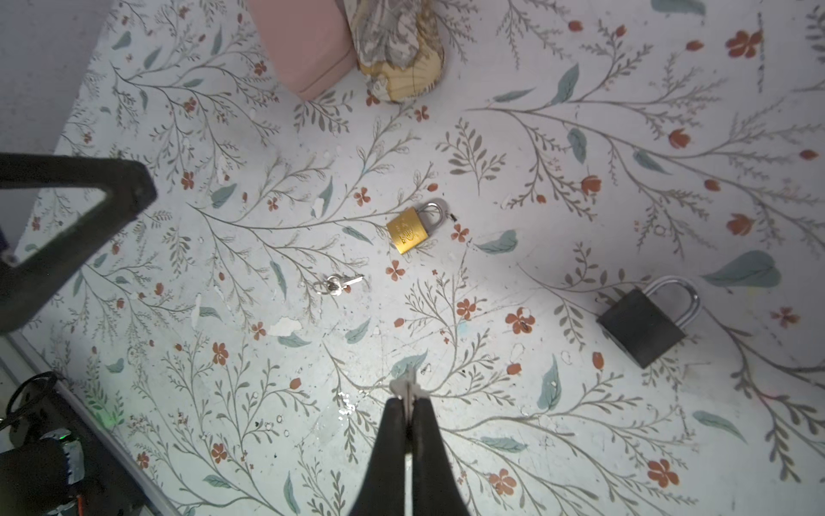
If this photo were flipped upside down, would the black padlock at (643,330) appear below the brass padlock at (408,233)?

no

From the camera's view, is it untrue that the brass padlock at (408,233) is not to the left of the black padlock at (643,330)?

yes

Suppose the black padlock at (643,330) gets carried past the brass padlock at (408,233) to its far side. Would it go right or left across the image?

left

